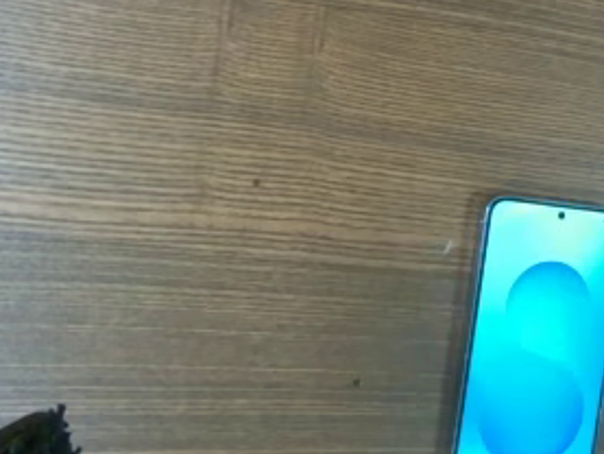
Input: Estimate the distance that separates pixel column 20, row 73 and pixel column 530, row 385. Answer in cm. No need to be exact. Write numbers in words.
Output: twenty-four centimetres
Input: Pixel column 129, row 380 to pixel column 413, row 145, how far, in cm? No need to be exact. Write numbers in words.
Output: fifteen centimetres
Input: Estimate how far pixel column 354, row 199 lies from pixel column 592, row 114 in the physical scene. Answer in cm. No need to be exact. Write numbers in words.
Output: twelve centimetres
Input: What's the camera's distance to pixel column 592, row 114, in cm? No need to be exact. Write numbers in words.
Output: thirty centimetres
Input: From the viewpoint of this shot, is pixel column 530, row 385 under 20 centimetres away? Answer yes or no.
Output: no
